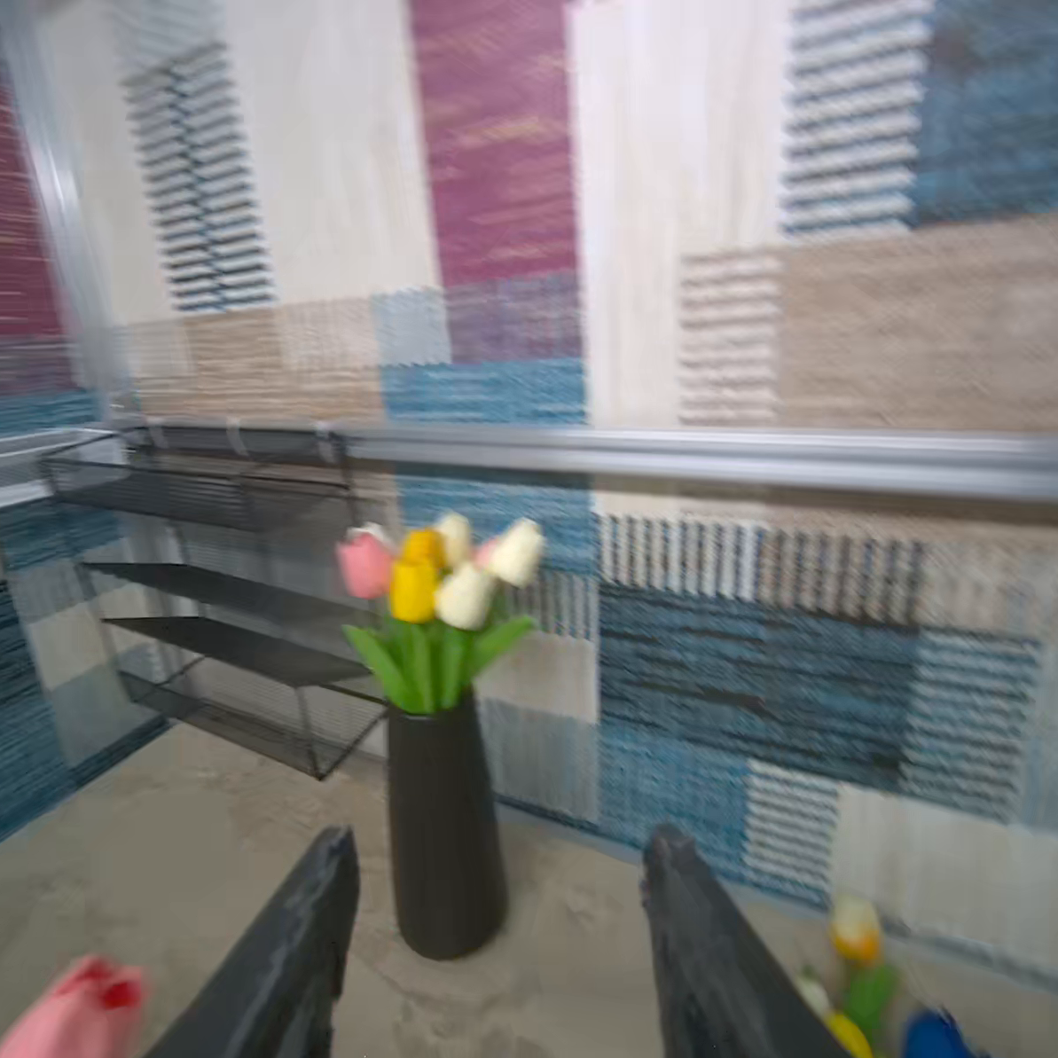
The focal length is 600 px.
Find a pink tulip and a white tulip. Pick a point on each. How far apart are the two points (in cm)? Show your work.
Pink tulip: pixel (364, 552), depth ≈ 42.6 cm
White tulip: pixel (513, 563), depth ≈ 40.7 cm
Difference across the image ≈ 10.5 cm
Depth difference = 42.6 − 40.7 = 1.9 cm
Straight-line distance = √(difference across the image² + depth difference²) = √(10.5² + 1.9²) = 10.7 cm
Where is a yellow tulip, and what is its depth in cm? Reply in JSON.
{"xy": [412, 574], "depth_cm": 40.4}
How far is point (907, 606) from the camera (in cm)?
44.1
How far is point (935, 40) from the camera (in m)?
0.337
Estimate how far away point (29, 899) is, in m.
0.583
